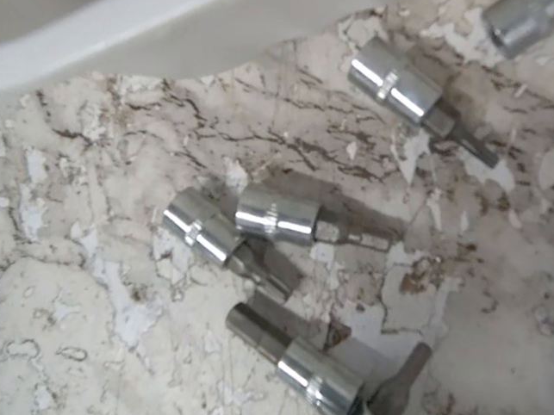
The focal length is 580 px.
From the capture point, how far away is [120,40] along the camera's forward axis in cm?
6.9

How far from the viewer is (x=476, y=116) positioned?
0.382 feet

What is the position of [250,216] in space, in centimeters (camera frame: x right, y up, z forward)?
(-0.5, -0.1, 12.6)

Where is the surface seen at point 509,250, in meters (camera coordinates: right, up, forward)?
(0.048, -0.008, 0.115)

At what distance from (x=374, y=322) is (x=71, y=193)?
8.3cm

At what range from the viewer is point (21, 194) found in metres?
0.160

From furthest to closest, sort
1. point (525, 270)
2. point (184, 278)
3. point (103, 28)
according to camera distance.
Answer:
point (184, 278) → point (525, 270) → point (103, 28)

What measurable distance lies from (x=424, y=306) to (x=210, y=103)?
65 millimetres

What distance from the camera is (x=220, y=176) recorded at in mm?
138

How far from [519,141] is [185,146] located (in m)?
0.076

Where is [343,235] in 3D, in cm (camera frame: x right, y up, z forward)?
(1.5, -0.5, 12.2)

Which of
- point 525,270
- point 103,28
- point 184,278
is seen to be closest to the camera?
point 103,28

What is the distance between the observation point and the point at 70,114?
0.500 ft

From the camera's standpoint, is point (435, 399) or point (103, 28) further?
point (435, 399)

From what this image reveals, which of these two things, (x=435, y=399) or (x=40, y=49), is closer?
(x=40, y=49)

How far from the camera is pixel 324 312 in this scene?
13.1 cm

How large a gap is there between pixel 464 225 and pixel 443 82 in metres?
0.028

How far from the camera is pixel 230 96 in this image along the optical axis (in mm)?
136

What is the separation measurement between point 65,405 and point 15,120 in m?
0.071

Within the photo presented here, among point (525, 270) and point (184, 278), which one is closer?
point (525, 270)

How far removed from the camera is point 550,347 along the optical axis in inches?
4.48

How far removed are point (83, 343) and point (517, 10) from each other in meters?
0.126

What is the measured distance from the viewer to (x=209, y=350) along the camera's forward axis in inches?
5.60
